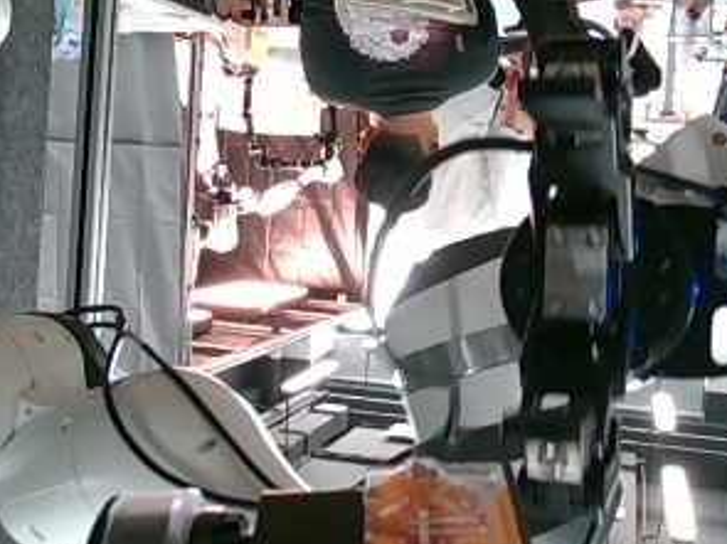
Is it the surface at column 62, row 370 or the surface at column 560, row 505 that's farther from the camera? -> Probably the surface at column 62, row 370.
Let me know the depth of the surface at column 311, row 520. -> It's about 14.7 cm away.
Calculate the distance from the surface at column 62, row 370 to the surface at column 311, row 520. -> Best guess: 52.3 cm.
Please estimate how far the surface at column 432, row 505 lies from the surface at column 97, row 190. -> Around 138.9 cm.
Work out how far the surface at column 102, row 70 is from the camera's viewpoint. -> Around 145.0 cm.
